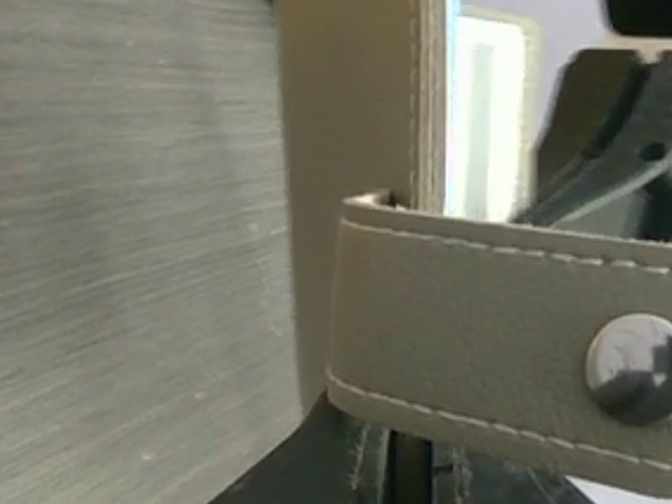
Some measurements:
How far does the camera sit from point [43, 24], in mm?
394
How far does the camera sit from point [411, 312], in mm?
93
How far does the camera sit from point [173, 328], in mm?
424
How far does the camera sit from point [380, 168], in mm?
123
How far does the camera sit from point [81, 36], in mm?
414
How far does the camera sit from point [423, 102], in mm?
118
